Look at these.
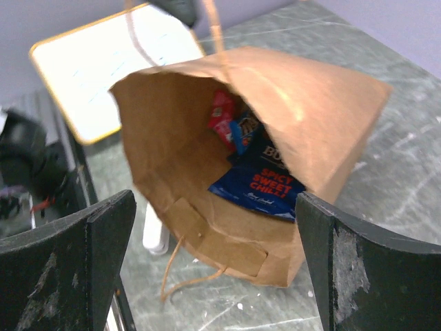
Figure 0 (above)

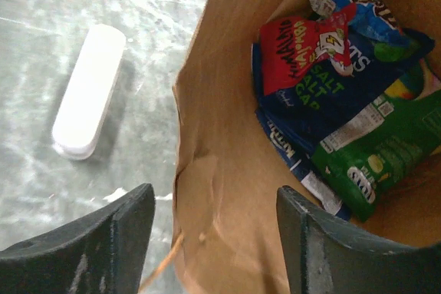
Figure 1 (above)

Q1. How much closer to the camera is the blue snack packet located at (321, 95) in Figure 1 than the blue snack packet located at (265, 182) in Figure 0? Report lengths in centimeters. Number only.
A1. 8.6

